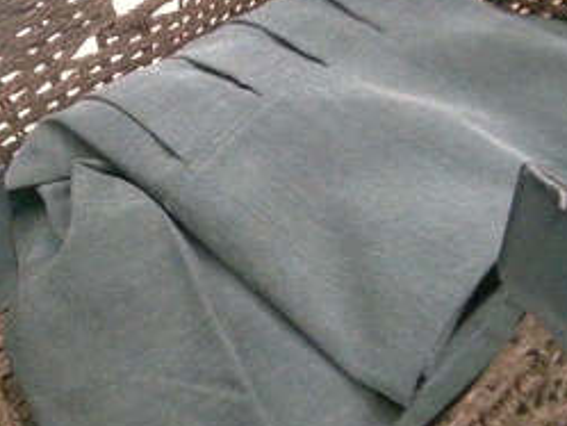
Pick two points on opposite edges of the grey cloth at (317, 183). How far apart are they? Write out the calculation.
Physical span ≈ 20.9 cm
Edges: (230, 22), (439, 410)
Apparent span = √((439 - 230)² + (410 - 22)²) = 441 px
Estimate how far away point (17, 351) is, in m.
0.187
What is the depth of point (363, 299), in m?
0.189
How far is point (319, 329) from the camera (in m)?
0.190
